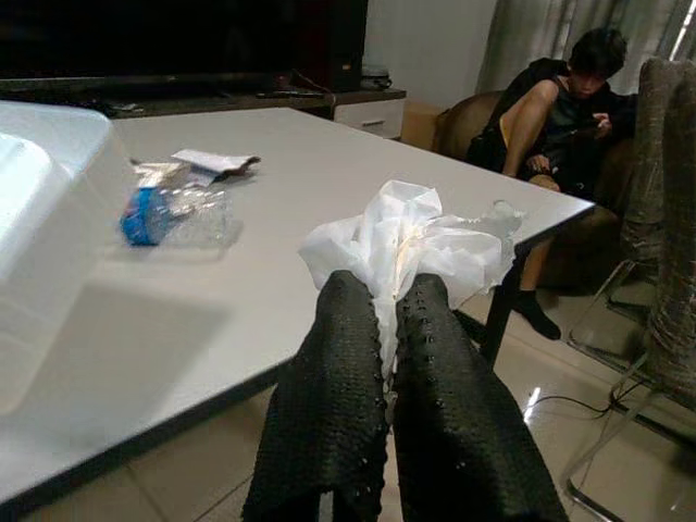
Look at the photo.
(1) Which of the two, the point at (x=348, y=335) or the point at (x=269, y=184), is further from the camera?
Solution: point at (x=269, y=184)
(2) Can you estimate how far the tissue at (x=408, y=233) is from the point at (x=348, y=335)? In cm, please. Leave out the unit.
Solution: 4.0
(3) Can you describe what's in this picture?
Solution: Two black gripper fingers hold a thin, crumpled white material near a white table with a plastic bottle, a wrapper and a translucent container on it, while a person in dark clothes sits behind and wrapped chairs stand to the right.
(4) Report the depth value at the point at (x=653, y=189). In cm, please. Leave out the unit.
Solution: 117.7
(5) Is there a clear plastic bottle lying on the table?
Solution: Yes, there is.
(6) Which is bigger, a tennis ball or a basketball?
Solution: A basketball.
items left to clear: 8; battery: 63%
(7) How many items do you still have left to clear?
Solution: I have 8 items left to clear.
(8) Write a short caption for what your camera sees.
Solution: A black gripper pinches a crumpled white item beside a white table, with a seated person in the background.
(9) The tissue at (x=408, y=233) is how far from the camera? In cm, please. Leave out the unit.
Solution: 10.2
